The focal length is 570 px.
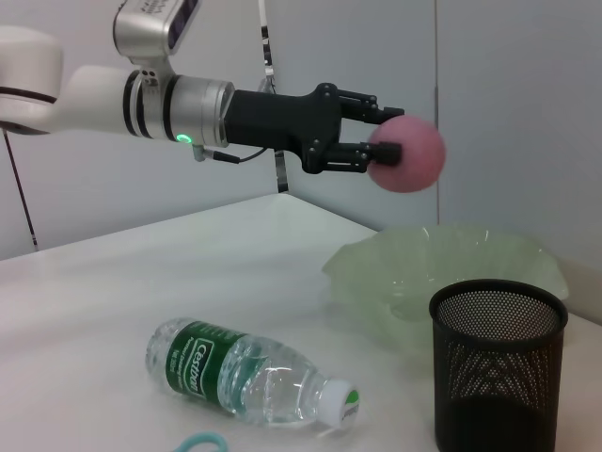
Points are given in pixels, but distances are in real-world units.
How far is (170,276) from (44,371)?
0.207 m

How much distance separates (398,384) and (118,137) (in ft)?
2.001

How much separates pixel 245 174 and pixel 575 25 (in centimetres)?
61.5

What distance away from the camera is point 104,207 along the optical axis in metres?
0.904

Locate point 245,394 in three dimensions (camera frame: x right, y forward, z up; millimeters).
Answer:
(-44, 415, -121)

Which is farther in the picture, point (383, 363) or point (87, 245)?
point (87, 245)

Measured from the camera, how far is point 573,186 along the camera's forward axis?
519 mm

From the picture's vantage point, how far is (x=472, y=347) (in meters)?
0.339

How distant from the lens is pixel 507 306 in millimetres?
397

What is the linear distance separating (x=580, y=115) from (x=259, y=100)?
0.905ft

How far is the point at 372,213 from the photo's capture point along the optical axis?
816mm

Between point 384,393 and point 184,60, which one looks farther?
point 184,60

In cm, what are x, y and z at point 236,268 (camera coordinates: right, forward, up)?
(-9.0, 72.3, -5.3)

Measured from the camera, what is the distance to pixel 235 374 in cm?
42.2

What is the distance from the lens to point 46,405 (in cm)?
48.7

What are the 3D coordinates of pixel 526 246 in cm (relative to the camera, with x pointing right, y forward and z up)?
(21.8, 57.2, -1.9)

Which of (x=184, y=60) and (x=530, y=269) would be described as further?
(x=184, y=60)

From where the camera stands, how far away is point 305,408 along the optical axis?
1.330 feet

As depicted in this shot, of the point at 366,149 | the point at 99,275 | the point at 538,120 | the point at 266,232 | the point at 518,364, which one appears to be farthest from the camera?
the point at 266,232

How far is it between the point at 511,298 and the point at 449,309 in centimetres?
4.3

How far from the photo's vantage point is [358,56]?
2.449 feet

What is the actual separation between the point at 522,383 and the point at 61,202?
2.445ft

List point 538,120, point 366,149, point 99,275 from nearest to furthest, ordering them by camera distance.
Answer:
point 366,149 < point 538,120 < point 99,275
